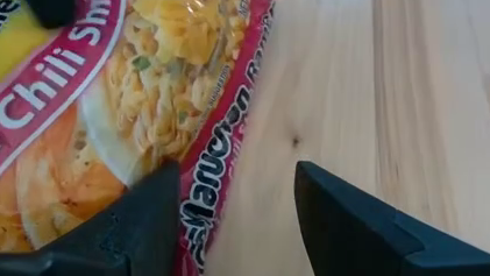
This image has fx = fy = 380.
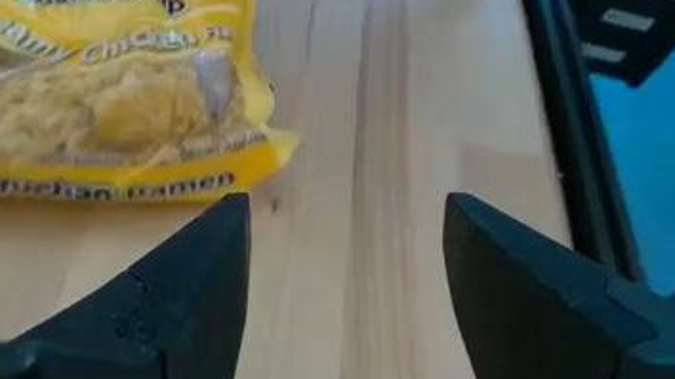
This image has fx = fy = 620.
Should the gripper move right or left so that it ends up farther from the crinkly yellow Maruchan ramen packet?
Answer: right
